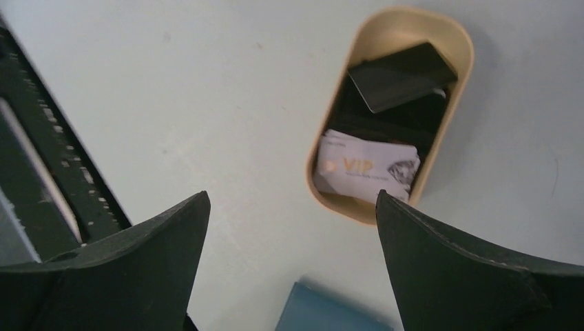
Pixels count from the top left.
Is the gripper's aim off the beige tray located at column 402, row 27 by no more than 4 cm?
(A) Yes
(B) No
(B)
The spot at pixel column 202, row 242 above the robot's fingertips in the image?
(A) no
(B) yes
(A)
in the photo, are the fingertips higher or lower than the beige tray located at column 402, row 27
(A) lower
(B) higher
(A)
